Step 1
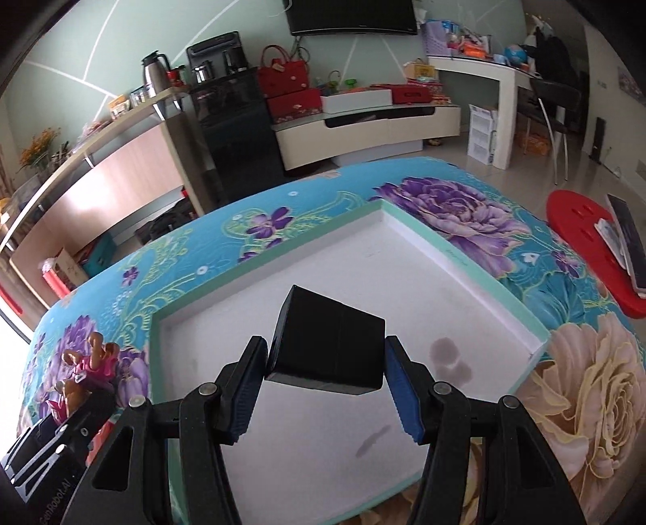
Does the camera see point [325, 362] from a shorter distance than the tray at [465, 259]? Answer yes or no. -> Yes
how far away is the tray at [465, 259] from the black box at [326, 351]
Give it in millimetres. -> 163 mm
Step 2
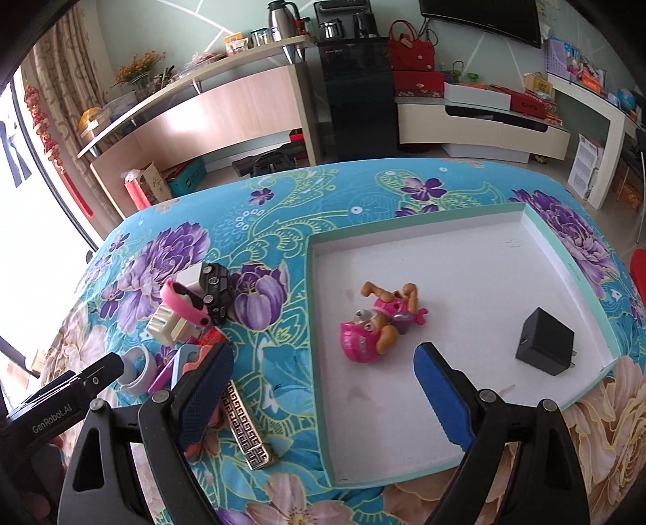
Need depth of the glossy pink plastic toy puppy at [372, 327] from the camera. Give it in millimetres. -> 175 mm
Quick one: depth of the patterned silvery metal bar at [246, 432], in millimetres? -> 158 mm
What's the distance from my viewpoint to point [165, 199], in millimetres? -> 1257 mm
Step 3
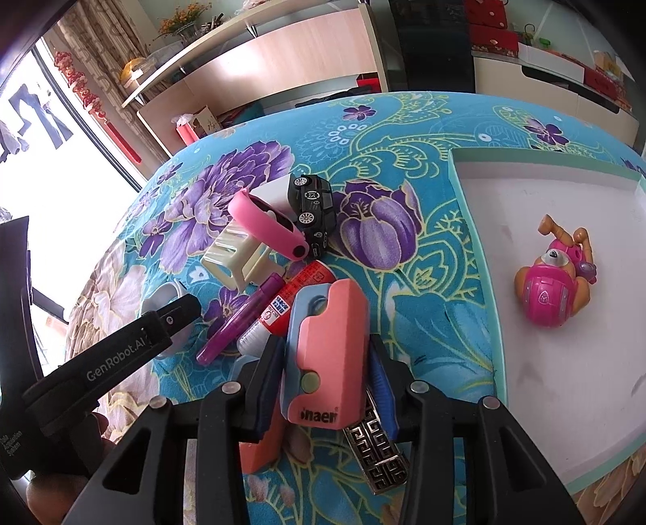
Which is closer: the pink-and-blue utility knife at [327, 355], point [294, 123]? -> The pink-and-blue utility knife at [327, 355]
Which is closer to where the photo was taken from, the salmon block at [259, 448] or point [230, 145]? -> The salmon block at [259, 448]
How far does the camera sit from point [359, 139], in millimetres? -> 233 mm
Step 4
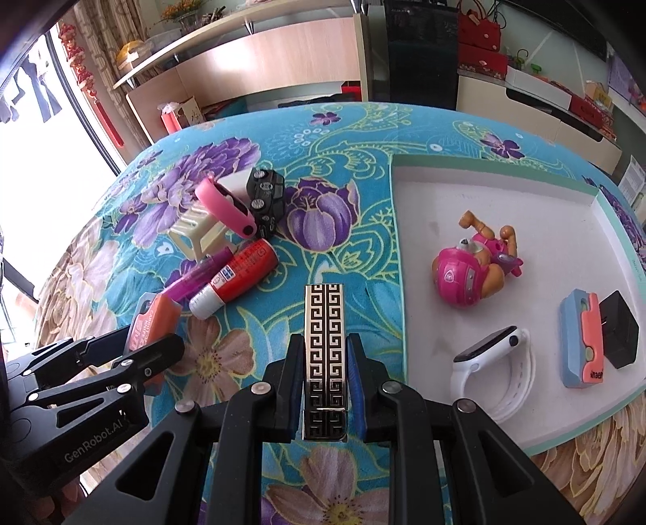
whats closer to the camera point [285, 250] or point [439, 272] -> Point [439, 272]
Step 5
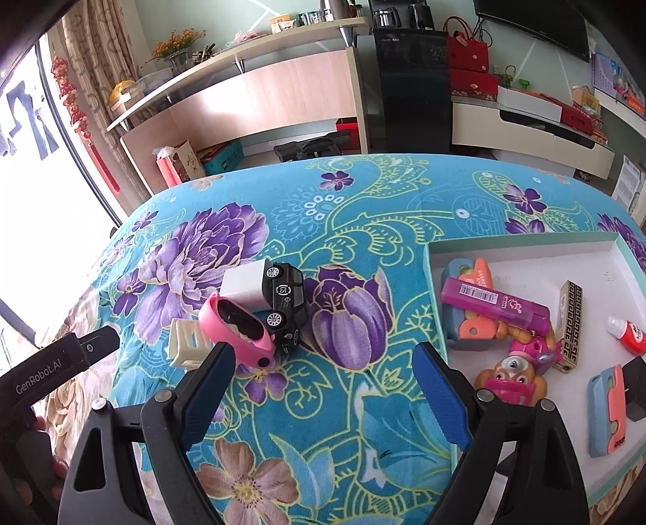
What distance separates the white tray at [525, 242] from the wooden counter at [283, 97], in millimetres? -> 1365 mm
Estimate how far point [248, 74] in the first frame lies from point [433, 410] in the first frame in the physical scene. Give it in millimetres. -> 1238 mm
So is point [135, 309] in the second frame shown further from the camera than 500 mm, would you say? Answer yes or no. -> No
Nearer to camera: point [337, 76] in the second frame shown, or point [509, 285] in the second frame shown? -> Point [509, 285] in the second frame shown
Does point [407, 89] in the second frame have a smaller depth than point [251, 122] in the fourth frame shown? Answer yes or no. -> No
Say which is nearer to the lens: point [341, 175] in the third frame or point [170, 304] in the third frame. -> Point [170, 304] in the third frame
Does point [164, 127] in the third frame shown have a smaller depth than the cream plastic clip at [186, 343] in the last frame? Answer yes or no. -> No
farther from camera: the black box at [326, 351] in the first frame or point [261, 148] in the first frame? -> Point [261, 148] in the first frame
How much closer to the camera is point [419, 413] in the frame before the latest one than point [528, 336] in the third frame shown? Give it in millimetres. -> 38 mm
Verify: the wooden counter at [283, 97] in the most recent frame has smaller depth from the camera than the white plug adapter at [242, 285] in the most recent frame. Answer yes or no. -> No
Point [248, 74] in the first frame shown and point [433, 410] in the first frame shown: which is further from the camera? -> Point [248, 74] in the first frame shown
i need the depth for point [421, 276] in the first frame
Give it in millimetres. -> 224 mm
